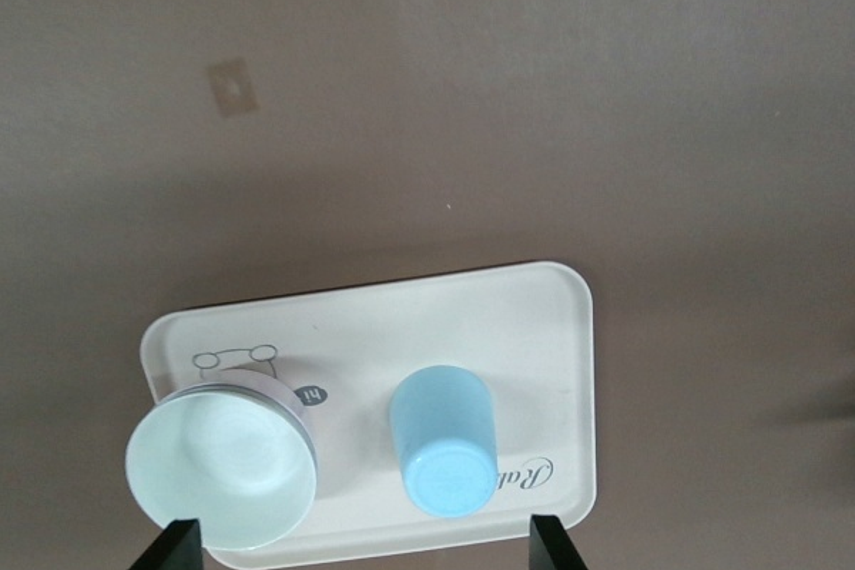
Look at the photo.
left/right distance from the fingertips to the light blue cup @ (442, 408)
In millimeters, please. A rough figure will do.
My estimate is 34 millimetres right.
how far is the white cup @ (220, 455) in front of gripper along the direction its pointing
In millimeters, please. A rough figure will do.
225 millimetres or so.
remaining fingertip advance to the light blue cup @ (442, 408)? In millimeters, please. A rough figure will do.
Still 181 millimetres.
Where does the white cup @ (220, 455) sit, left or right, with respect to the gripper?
Should be left.
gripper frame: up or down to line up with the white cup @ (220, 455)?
Shift down.
